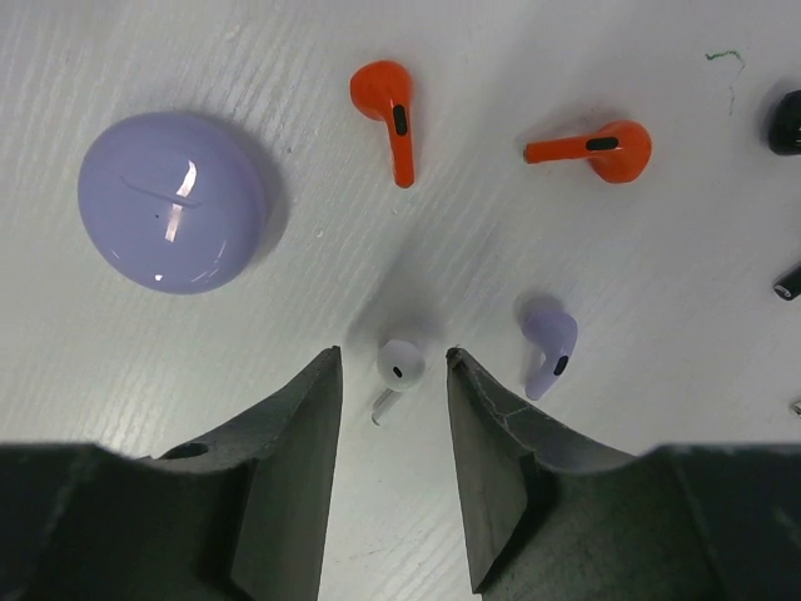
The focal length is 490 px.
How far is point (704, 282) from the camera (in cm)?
15.1
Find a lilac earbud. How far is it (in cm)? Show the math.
Pixel: (552, 331)
Edge pixels: (550, 311), (550, 387)
Size in pixels = 387 - 311 = 76 px
Physical size: about 2.5 cm
Distance = focal length * physical size / size in pixels = 490 * 2.5 / 76 = 16.1 cm
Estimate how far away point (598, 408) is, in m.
0.169
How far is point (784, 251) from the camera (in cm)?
14.7
